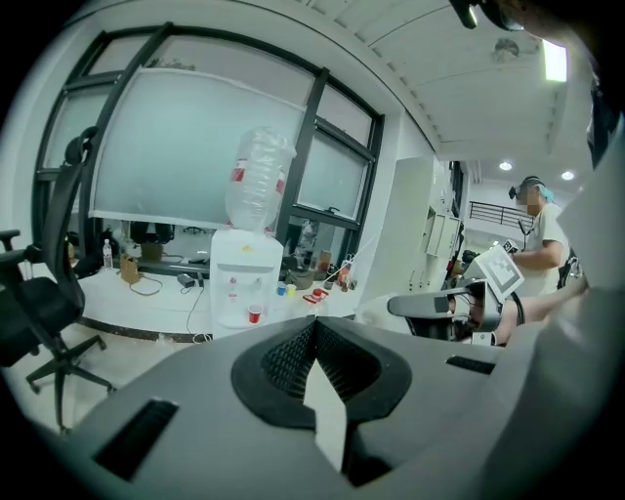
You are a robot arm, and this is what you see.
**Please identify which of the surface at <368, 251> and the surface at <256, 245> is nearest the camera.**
surface at <256, 245>

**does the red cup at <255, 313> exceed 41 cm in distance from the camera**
Yes.

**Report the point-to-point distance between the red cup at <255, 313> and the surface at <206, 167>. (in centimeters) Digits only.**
108

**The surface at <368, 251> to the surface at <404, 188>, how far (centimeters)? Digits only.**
75

